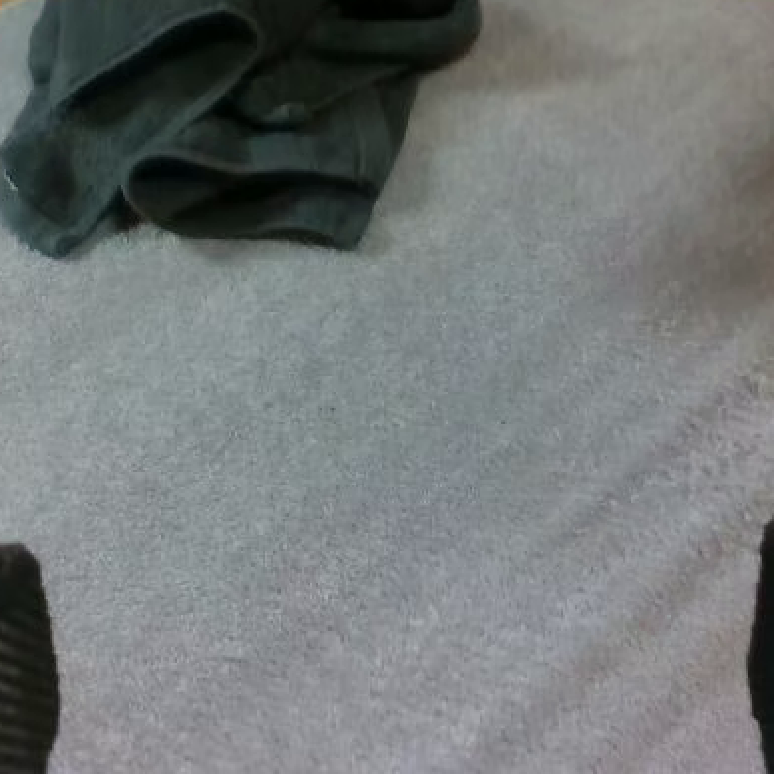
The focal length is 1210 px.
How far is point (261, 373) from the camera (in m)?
0.500
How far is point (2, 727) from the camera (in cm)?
9.2
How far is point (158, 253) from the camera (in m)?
0.544
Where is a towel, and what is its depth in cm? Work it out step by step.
Location: (231, 66)
Opposite edges: (30, 71), (458, 57)
Apparent span = √((458 - 30)² + (71 - 57)²) = 428 px
Actual span ≈ 21.6 cm
Distance from the camera = focal length × actual span / apparent span = 1210 × 21.6 / 428 = 61.1 cm
